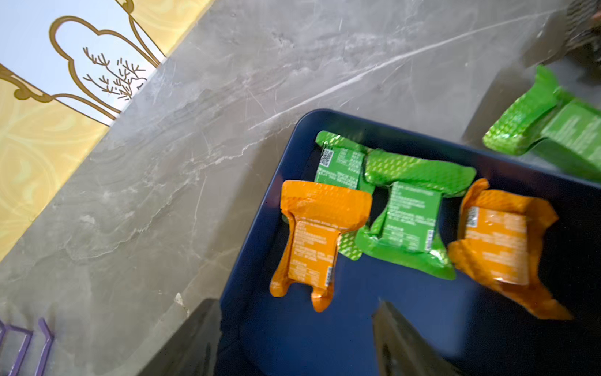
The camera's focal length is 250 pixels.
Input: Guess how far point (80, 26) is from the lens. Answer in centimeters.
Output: 25.2
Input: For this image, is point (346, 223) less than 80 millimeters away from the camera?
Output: no
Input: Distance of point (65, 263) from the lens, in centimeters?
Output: 26.6
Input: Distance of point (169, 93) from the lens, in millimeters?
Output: 294
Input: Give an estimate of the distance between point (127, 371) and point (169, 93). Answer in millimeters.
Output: 274
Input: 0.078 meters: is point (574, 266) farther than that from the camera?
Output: yes
